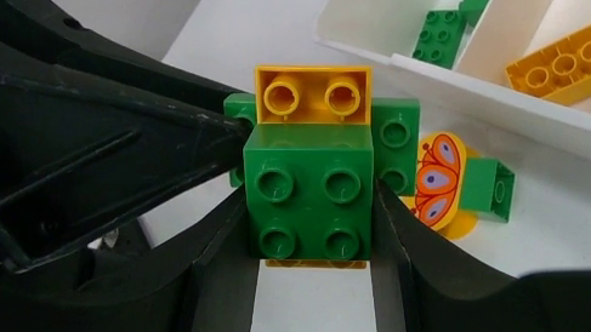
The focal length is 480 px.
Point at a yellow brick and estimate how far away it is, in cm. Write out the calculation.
Position in the image: (590, 59)
Opposite edges: (558, 41), (585, 97)
Span in pixels = √((585 − 558)² + (97 − 41)²) = 62 px
Actual span ≈ 3.6 cm
Depth = focal length × actual span ÷ span in pixels = 480 × 3.6 ÷ 62 = 27.9 cm
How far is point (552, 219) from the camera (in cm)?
27.2
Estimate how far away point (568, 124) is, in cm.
19.5
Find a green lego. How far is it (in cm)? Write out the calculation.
Position in the image: (310, 171)
Opposite edges: (306, 258), (309, 124)
Span in pixels = √((309 − 306)² + (258 − 124)²) = 134 px
Actual span ≈ 3.4 cm
Depth = focal length × actual span ÷ span in pixels = 480 × 3.4 ÷ 134 = 12.2 cm
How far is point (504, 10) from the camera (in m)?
0.28
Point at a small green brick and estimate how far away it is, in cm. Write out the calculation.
Position in the image: (488, 181)
Opposite edges: (483, 215), (491, 159)
Span in pixels = √((491 − 483)² + (215 − 159)²) = 57 px
Actual span ≈ 3.3 cm
Depth = focal length × actual span ÷ span in pixels = 480 × 3.3 ÷ 57 = 27.8 cm
